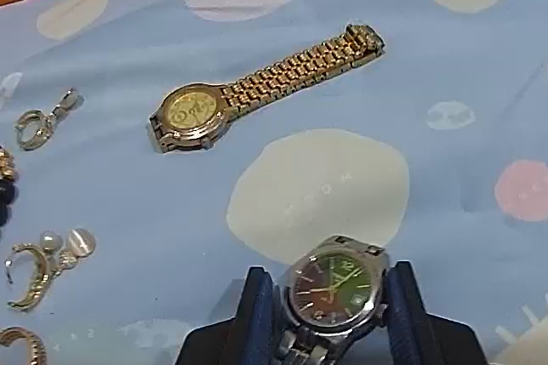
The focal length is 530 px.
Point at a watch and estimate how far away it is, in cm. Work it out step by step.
Location: (196, 115)
Opposite edges: (153, 132), (383, 48)
Apparent span = √((383 - 153)² + (132 - 48)²) = 245 px
Actual span ≈ 7.9 cm
Depth = focal length · actual span / apparent span = 530 · 7.9 / 245 = 17.1 cm
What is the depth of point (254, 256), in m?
0.135
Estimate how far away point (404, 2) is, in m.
0.188
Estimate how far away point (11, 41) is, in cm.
20.1
